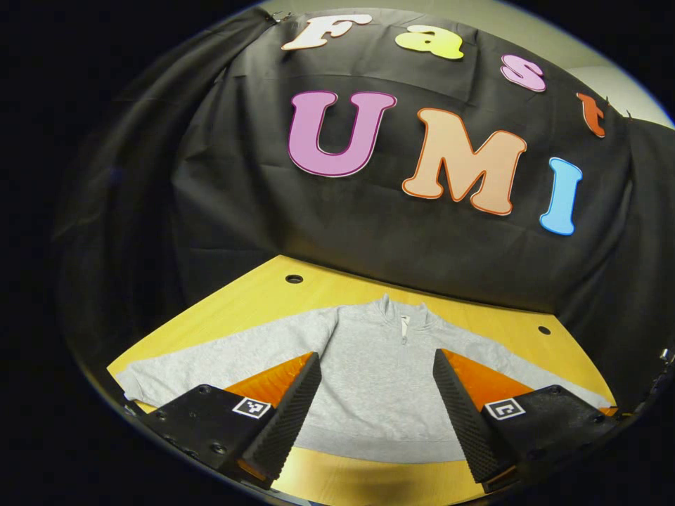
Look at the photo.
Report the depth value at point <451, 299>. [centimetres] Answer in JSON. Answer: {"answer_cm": 61.4}
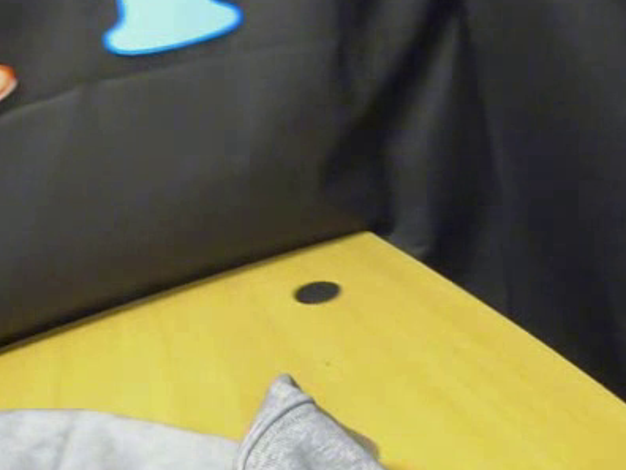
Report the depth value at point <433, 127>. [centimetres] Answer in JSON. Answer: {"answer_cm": 50.6}
